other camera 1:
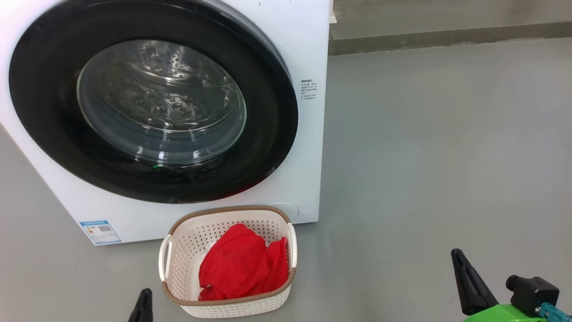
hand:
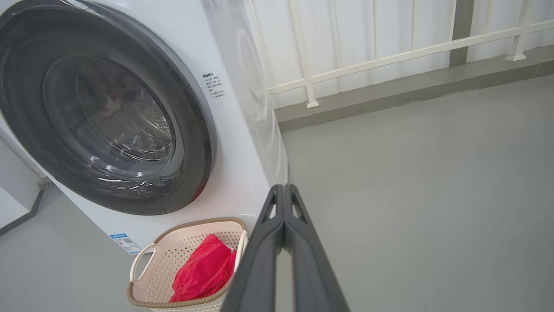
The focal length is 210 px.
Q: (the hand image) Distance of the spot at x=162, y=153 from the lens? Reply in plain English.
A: It's roughly 22.4 inches from the lens.
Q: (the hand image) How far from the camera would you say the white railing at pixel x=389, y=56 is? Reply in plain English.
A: Estimated at 49.5 inches.
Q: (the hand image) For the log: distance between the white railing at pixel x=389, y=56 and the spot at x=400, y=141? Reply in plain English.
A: Estimated: 25.5 inches.
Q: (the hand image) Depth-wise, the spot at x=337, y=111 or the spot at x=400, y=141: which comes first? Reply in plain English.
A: The spot at x=400, y=141 sits closer.
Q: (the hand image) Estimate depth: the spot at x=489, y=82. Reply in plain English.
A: That's 43.6 inches.
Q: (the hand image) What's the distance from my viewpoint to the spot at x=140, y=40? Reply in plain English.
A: Around 13.6 inches.
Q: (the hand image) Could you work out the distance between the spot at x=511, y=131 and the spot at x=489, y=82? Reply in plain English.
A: Roughly 20.5 inches in a straight line.
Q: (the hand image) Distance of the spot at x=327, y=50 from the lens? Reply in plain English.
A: 51.2 inches or so.
